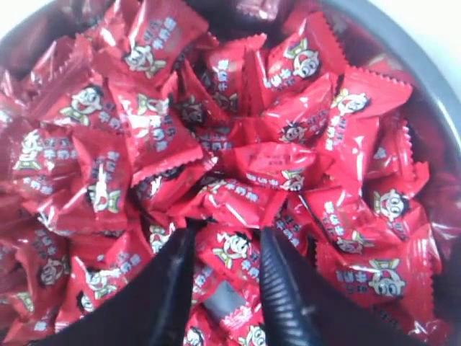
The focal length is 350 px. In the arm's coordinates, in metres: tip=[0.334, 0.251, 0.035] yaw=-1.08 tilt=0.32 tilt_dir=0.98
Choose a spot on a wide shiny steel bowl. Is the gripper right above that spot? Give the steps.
Wide shiny steel bowl: at (372, 39)
Where the gripper would land: (239, 224)
Error right in the picture ≈ 0.048 m
Error up in the picture ≈ 0.074 m
Picture right, in the arm's axes = (cos(yaw), sin(yaw)) = (cos(-1.08), sin(-1.08)) = (0.471, -0.882)
Picture up, in the arm's axes = (-sin(yaw), cos(yaw)) = (0.882, 0.471)
Move = error right * picture right + error up * picture up = 0.048 * (0.471, -0.882) + 0.074 * (0.882, 0.471) = (0.088, -0.007) m
Target = tip + move = (0.334, 0.251) + (0.088, -0.007) = (0.422, 0.244) m
Distance to move = sqrt(0.088^2 + (-0.007)^2) = 0.088 m
Lined up (within 0.02 m)? 0.088 >= 0.02, so no
